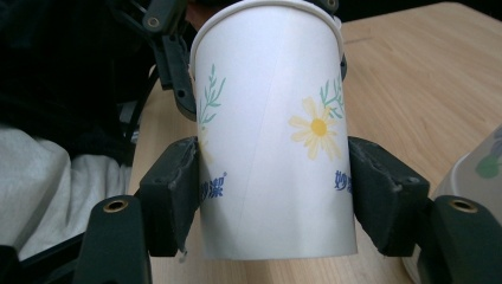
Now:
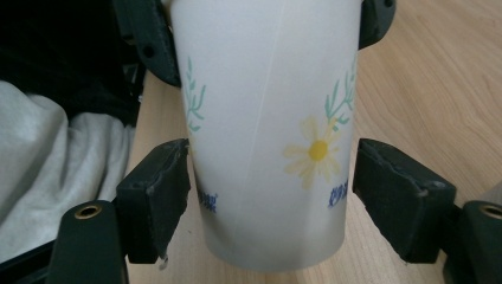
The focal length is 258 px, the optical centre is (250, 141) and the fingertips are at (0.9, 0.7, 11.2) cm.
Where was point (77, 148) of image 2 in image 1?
[79, 188]
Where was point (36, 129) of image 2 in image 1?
[45, 170]
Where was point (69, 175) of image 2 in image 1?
[73, 213]
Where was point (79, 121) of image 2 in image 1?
[80, 163]
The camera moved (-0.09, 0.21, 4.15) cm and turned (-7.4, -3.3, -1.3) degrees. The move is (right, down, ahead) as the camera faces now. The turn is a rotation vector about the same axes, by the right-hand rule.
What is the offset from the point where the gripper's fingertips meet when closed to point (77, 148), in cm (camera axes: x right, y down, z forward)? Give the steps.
Match in image 1: (79, 188)
Lens distortion: small
With the camera's turn undone = (79, 188) rotated by (7.4, 3.3, 1.3) degrees = (101, 150)
Disparity in x = 101 − 77 = 24 px
Pixels from centre = 101 − 250 = -149 px
Depth = (focal length × move right − pixels from centre × move ahead) ÷ disparity = (258 × (-0.09) − (-149) × 4.15) ÷ 24 = (-23.22 − (-618.35)) ÷ 24 = 595.13 ÷ 24 = 24.8 cm
Right of the camera ≈ -16.8 cm
Down from the camera ≈ 0.7 cm
From the fingertips = (right, down, depth) − fingertips = (-16.8, 0.7, 24.8) − (0.9, 0.7, 11.2) = (-17.7, 0.0, 13.6) cm
Between the fingers? no
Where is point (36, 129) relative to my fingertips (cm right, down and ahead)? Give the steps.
Match in image 1: (45, 170)
Lens distortion: small
With the camera's turn undone = (45, 170) rotated by (7.4, 3.3, 1.3) degrees = (69, 132)
Disparity in x = 69 − 36 = 33 px
Pixels from centre = 69 − 250 = -181 px
Depth = (focal length × move right − pixels from centre × move ahead) ÷ disparity = (258 × (-0.09) − (-181) × 4.15) ÷ 33 = (-23.22 − (-751.15)) ÷ 33 = 727.93 ÷ 33 = 22.1 cm
Right of the camera ≈ -18.6 cm
Down from the camera ≈ -1.0 cm
From the fingertips = (right, down, depth) − fingertips = (-18.6, -1.0, 22.1) − (0.9, 0.7, 11.2) = (-19.5, -1.7, 10.9) cm
Between the fingers? no
